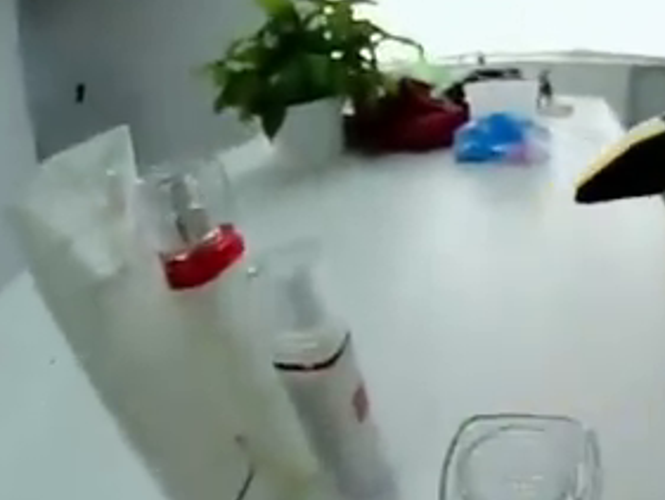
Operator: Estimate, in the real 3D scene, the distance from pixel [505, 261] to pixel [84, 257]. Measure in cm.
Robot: 35.9
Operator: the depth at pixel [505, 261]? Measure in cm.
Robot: 42.3
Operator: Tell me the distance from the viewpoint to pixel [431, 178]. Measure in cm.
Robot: 72.8
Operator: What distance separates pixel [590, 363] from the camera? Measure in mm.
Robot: 270
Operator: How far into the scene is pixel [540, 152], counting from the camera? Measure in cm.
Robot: 73.9
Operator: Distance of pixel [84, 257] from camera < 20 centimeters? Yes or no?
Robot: Yes.
